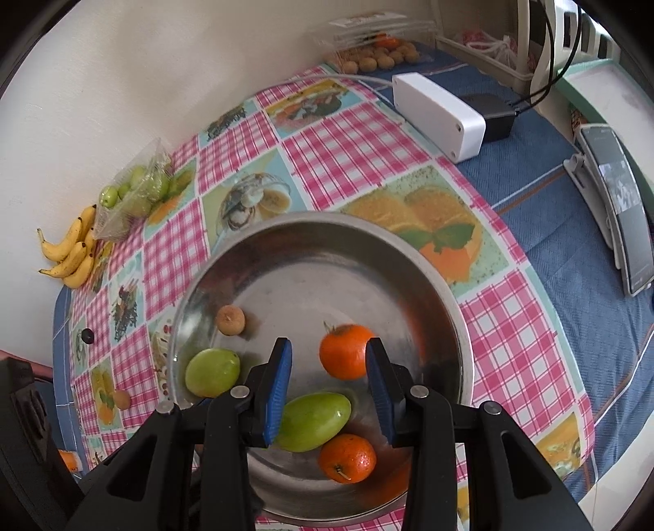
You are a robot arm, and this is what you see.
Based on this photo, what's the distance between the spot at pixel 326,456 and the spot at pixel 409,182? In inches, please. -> roughly 8.8 in
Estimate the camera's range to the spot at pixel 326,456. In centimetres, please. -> roughly 13.2 cm
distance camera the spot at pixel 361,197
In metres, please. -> roughly 0.210 m
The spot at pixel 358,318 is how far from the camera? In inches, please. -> roughly 7.1 in
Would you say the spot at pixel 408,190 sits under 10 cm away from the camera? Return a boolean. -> false
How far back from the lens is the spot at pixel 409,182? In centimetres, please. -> roughly 20.1 cm
